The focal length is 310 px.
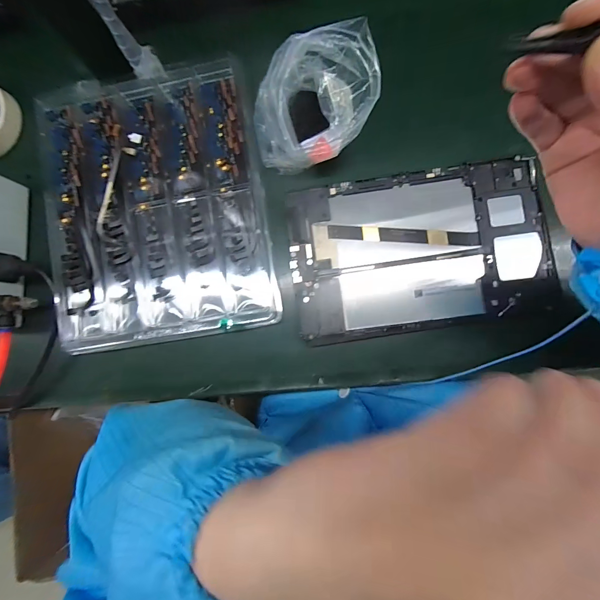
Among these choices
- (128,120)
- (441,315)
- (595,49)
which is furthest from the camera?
(128,120)

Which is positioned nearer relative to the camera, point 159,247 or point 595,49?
point 595,49

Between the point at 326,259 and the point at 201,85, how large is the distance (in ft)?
0.747

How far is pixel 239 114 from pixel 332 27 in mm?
116

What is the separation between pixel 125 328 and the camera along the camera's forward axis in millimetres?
321

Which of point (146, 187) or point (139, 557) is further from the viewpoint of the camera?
point (146, 187)

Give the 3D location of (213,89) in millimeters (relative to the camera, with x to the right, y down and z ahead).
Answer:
(-91, -221, 325)

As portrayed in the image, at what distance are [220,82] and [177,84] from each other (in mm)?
46

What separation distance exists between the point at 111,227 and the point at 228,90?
7.37 inches

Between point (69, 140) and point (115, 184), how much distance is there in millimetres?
76

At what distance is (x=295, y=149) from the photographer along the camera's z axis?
286 mm

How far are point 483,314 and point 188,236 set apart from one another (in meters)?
0.300

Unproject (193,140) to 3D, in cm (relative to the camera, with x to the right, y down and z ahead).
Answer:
(-11.1, -16.6, 32.2)

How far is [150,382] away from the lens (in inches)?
12.83

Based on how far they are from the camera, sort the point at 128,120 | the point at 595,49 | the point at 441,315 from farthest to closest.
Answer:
the point at 128,120
the point at 441,315
the point at 595,49

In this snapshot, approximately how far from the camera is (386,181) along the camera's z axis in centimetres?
30.5

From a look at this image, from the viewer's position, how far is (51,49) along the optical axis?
366mm

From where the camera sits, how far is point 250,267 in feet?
1.025

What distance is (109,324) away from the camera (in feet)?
1.044

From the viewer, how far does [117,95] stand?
32.8 cm

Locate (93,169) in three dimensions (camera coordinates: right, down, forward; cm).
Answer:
(-21.6, -13.6, 32.2)

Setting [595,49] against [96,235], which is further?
[96,235]

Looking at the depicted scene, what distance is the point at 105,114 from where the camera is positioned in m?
0.324
